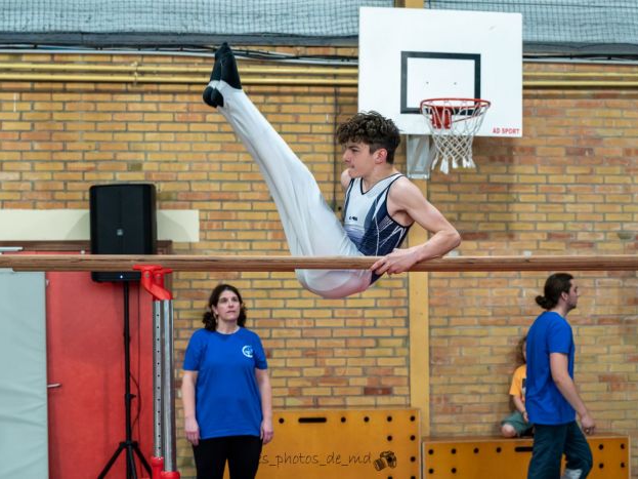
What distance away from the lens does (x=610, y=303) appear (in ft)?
24.2

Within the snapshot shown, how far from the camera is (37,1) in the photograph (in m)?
7.20

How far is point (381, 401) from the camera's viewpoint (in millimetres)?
7205

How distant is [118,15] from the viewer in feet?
23.6

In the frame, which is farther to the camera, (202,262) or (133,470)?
(133,470)

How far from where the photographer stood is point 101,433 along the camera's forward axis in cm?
705

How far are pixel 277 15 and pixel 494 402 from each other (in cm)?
346

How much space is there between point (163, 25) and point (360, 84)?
1685 millimetres

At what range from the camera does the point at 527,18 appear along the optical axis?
24.5 feet

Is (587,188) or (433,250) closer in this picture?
(433,250)

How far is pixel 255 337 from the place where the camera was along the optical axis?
18.3 feet

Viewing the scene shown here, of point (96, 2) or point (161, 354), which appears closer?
point (161, 354)

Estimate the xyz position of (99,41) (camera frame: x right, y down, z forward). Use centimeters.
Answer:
(-167, -150, 710)

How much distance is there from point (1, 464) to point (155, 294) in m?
3.23

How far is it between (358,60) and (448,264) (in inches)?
115

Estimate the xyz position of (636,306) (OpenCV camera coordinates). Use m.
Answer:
(2.52, 0.53, 7.39)

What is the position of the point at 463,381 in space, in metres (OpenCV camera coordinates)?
(1.12, 1.10, 7.24)

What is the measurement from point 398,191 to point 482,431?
3.60 meters

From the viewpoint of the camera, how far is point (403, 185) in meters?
4.23

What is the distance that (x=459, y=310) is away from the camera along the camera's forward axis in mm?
7273

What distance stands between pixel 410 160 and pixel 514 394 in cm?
193
